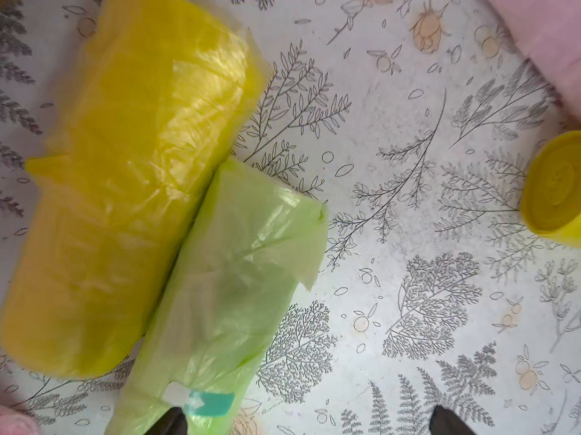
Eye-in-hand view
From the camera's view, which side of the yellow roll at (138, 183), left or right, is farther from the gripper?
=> Left
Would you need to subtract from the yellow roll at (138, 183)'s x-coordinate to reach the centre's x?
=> No
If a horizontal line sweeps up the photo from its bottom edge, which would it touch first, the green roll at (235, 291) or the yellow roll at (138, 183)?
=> The green roll
